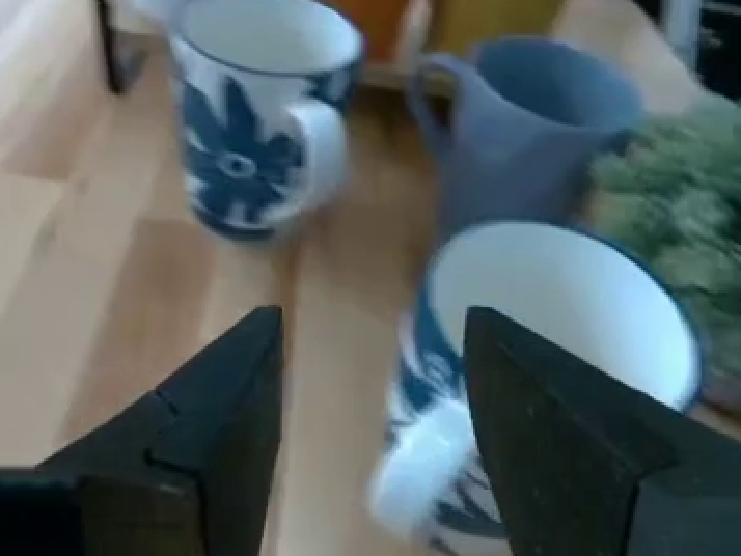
**Question:** fingertips—the white mug at 536,270 distance? A rough figure will do.
**Answer:** roughly 0.13 m

**Question:** how far do I still have to push forward to be even with the blue-grey mug at 495,144
A rough figure will do.
**Answer:** Approx. 0.22 m.

**Question:** Work out how far left or right the blue-grey mug at 495,144 is from the claw. A rough figure will do.
**Answer:** My estimate is 0.07 m to the right.

**Question:** what depth is the blue flower at 241,162 at
A rough figure will do.
**Answer:** I'd estimate 0.30 m.

**Question:** How far do I shift left or right to line up with the blue flower at 241,162? A rough figure will do.
**Answer:** Roughly 0.05 m to the left for the blue flower at 241,162.

